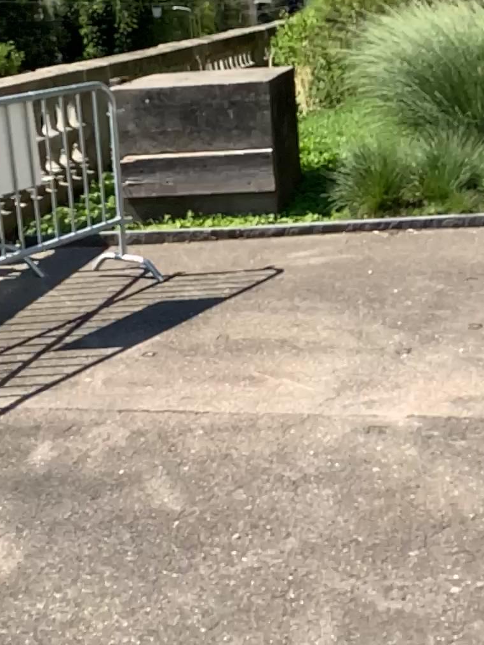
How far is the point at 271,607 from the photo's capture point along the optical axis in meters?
2.53

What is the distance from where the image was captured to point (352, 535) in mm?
2801

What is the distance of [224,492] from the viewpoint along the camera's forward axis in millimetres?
3143

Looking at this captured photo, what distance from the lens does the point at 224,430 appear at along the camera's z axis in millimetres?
3579

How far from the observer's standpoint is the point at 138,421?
3734 mm

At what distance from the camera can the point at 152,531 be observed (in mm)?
2967

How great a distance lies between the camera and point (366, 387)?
3.76 m
